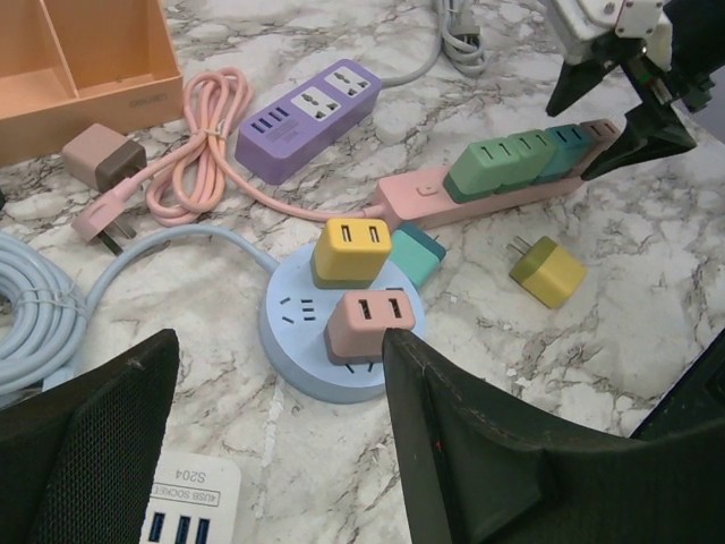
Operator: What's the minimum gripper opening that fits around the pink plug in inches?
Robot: 2.0 in
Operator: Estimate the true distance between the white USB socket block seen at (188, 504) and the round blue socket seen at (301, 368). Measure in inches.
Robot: 3.8 in
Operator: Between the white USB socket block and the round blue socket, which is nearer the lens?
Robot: the white USB socket block
